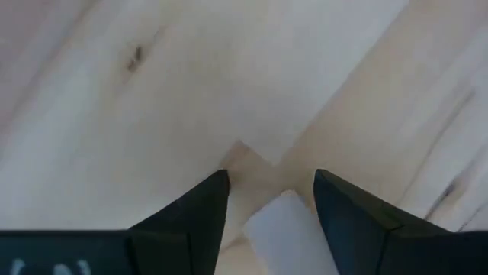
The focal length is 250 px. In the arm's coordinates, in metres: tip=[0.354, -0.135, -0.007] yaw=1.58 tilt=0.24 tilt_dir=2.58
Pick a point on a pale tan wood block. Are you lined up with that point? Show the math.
Pale tan wood block: pixel (278, 222)
Going straight down, the gripper lands at: (269, 178)
Gap right in the picture ≈ 0.004 m
Gap up in the picture ≈ -0.020 m
Picture right, in the arm's axes = (cos(yaw), sin(yaw)) = (cos(1.58), sin(1.58)) = (-0.009, 1.000)
Picture up, in the arm's axes = (-sin(yaw), cos(yaw)) = (-1.000, -0.009)
Move = gap right * picture right + gap up * picture up = 0.004 * (-0.009, 1.000) + (-0.020) * (-1.000, -0.009) = (0.020, 0.004) m
New position = tip + move = (0.354, -0.135) + (0.020, 0.004) = (0.374, -0.131) m
Distance to move = sqrt(0.020^2 + 0.004^2) = 0.02040 m
Lined up (within 0.02 m)? 0.02040 >= 0.02, so no
